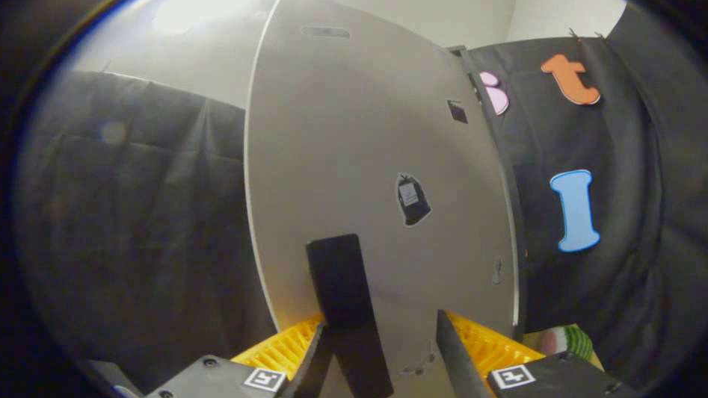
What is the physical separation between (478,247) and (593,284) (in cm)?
70.8

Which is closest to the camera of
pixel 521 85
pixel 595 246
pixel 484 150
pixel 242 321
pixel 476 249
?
pixel 476 249

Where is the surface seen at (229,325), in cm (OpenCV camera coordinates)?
(-51.1, 53.8, 73.7)

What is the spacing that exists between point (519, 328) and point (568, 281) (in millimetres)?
491

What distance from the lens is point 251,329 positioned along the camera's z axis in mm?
806

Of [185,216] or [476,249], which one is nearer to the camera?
[476,249]

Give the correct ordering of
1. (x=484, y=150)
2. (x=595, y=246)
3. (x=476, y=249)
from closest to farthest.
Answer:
1. (x=476, y=249)
2. (x=484, y=150)
3. (x=595, y=246)

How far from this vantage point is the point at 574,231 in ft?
1.765

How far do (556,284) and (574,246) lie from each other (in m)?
0.169

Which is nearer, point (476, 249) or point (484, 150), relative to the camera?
point (476, 249)

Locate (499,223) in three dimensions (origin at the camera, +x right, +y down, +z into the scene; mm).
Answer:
(209, 39, 309)

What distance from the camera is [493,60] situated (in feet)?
2.317

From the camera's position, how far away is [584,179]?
1.682 ft

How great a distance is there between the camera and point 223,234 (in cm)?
83.9

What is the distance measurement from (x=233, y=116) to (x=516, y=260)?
1.139 meters

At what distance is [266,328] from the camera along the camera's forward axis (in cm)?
85.8

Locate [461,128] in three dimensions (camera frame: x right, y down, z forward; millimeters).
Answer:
(142, -114, 298)

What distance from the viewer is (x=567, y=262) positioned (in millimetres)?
548

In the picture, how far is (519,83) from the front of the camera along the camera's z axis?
0.647m

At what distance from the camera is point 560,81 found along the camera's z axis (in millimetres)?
527

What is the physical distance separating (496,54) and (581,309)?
1.175 meters

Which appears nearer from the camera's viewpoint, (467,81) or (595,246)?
(467,81)

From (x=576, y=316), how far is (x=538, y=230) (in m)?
0.426
